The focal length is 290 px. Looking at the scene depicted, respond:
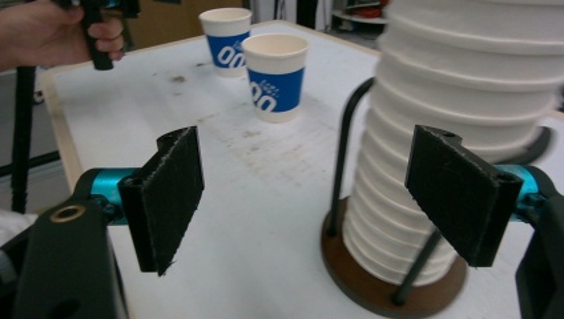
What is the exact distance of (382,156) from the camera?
0.148 m

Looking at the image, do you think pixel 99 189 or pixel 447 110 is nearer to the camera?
pixel 99 189

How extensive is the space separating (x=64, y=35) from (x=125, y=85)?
0.410 feet

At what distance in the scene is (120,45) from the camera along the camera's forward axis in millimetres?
369

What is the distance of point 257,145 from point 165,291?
180 mm

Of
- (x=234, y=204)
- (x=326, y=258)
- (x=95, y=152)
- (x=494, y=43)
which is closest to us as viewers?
(x=494, y=43)

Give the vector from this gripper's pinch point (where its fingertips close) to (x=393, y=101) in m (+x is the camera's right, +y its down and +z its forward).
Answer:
(0.042, -0.033, 0.020)

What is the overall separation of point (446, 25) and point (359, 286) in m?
0.161

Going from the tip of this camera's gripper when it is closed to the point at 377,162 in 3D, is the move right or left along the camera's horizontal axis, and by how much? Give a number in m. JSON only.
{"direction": "right", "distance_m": 0.042}

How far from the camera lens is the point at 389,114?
137mm

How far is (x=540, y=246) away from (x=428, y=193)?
32 mm

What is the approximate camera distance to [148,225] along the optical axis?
0.236 ft

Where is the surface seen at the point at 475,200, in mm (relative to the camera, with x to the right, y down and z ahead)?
(47, 10, 70)

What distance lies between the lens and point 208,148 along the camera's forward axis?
13.06 inches

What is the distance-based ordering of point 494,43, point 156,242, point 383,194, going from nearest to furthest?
point 156,242
point 494,43
point 383,194

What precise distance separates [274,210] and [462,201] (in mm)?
195

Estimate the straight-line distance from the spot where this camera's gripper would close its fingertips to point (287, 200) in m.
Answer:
0.160

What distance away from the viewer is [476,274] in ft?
0.690

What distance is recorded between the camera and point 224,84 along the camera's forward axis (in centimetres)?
46.1

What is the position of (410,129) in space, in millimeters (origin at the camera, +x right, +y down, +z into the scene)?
(57, -13, 129)

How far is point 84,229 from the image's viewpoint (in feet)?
0.202

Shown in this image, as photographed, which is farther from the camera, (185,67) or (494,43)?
(185,67)

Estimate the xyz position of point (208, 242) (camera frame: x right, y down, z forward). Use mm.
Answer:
(-60, 68, 235)

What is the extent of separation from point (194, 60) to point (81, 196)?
0.516 metres

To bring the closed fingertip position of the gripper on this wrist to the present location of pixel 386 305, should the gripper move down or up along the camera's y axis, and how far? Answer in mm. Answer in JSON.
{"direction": "down", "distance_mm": 87}

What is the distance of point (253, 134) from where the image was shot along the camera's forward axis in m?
0.351
